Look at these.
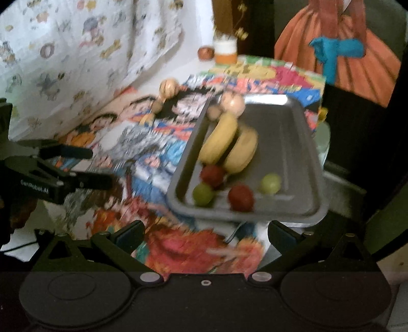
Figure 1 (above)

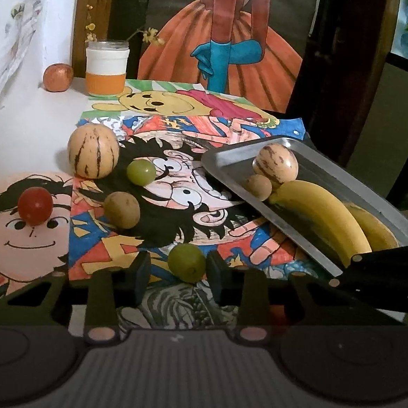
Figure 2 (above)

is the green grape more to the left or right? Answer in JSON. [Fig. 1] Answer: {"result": "right"}
